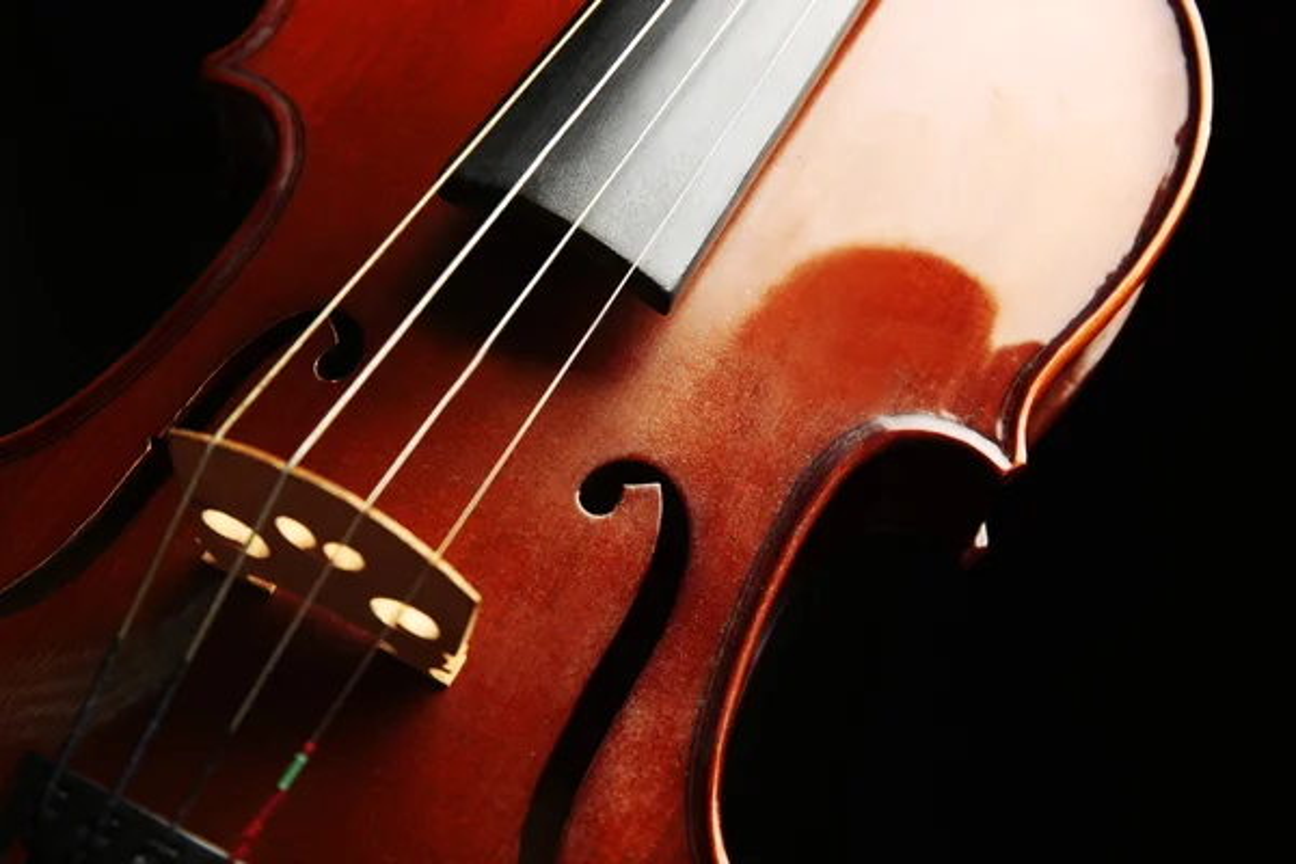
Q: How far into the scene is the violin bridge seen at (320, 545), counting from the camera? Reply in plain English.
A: Somewhere near 21 cm.
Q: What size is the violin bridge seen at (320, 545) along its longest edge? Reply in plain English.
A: 4 cm.
